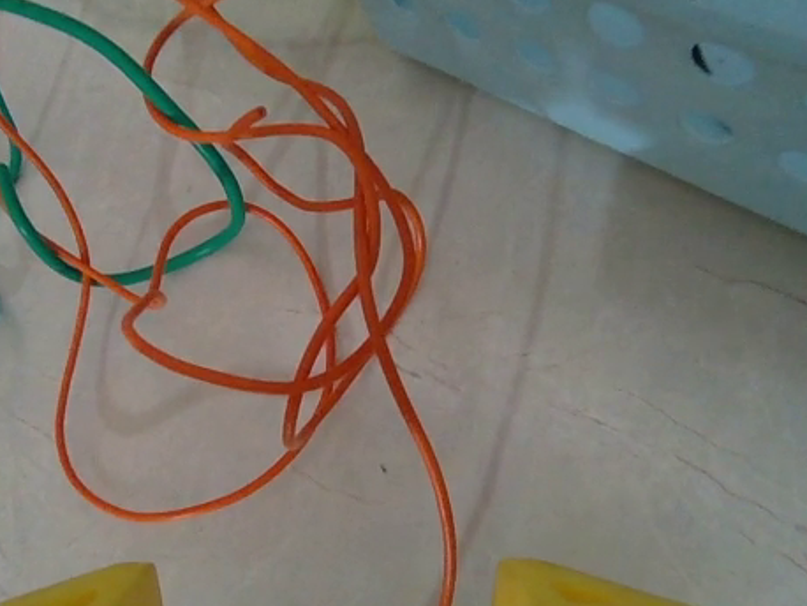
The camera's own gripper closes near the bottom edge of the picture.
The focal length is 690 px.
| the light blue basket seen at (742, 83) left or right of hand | Right. |
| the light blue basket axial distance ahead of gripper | 22 millimeters. |
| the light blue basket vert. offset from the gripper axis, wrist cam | Up 63 millimeters. |
